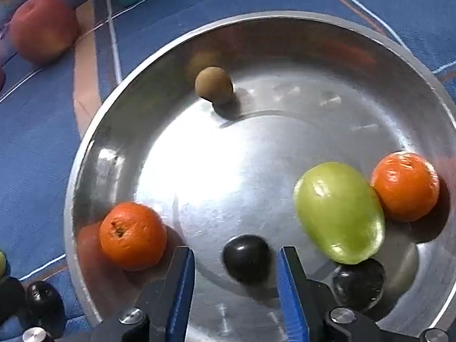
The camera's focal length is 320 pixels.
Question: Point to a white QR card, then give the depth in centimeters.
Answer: No white QR card in view, so I can't say.

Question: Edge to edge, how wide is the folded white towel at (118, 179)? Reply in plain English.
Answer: This image doesn't seem to have a folded white towel in it.

Question: What's the grasp width for the dark plum at (246, 258)? Reply in plain English.
Answer: The real-world width of the dark plum at (246, 258) is close to 2.6 centimeters.

